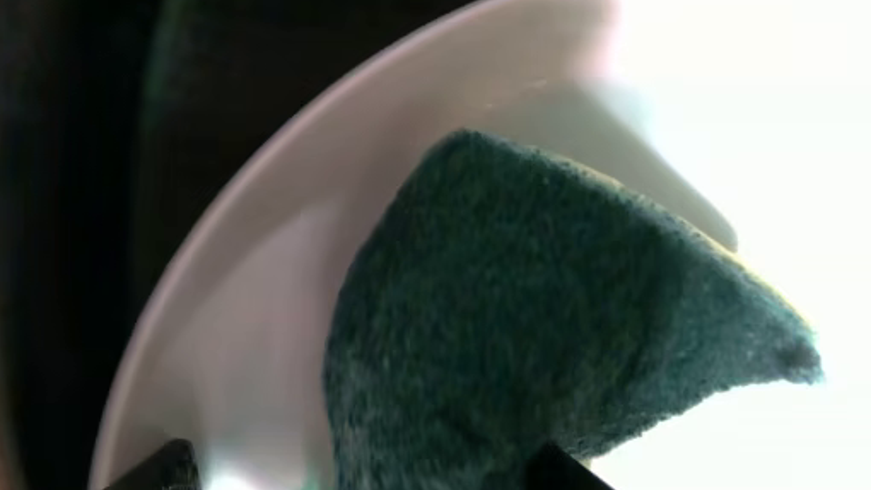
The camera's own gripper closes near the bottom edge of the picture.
Input: Tell me the distance from the viewpoint to the dark green sponge near column 526, row 344.
Output: Looking through the camera, the dark green sponge near column 526, row 344 is about 9.2 centimetres away.
Input: Compared with the jaws, is the dark green sponge near column 526, row 344 on the left or the right?
Output: To bring the tool in line with the dark green sponge near column 526, row 344, nudge it right.
